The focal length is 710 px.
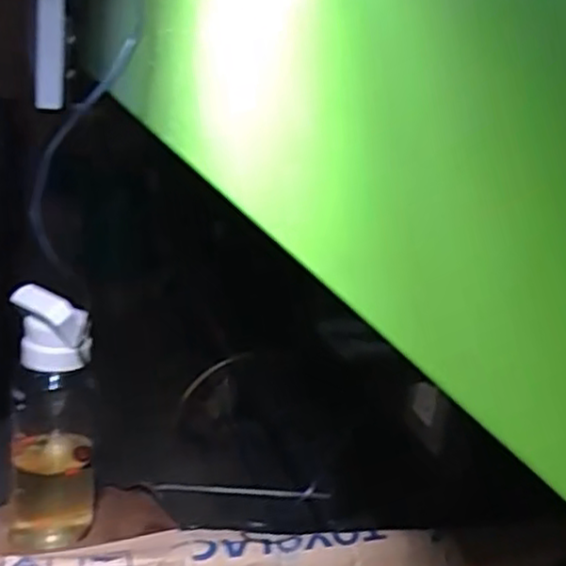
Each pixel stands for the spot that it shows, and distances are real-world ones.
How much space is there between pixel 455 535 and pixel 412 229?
0.315 meters

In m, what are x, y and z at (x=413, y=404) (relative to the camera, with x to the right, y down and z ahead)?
(0.129, 0.119, 0.695)

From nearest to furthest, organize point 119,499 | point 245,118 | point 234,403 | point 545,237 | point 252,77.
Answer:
point 252,77
point 245,118
point 545,237
point 119,499
point 234,403

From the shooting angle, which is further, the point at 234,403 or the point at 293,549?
the point at 234,403

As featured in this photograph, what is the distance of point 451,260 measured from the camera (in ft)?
2.689

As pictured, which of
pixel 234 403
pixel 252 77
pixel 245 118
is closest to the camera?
pixel 252 77

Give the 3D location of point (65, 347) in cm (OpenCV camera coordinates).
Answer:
(-21.9, 6.4, 72.0)

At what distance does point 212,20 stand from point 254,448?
96.0 cm

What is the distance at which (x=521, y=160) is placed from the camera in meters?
0.674

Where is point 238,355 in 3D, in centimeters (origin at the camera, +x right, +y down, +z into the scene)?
(-8.4, 13.9, 136.0)

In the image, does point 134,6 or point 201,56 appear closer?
point 201,56

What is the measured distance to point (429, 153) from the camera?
2.179 ft

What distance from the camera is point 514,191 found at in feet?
2.307

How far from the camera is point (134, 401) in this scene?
1.444 metres

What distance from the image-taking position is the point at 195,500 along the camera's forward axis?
0.963m

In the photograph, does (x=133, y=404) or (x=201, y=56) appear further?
(x=133, y=404)

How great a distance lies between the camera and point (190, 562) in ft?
1.966

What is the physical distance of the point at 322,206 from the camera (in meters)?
0.760

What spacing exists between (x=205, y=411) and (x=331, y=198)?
802 mm

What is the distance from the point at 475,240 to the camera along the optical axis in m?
0.780

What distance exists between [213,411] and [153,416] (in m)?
0.125

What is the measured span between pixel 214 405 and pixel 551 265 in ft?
2.751

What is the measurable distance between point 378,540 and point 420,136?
37.1 cm
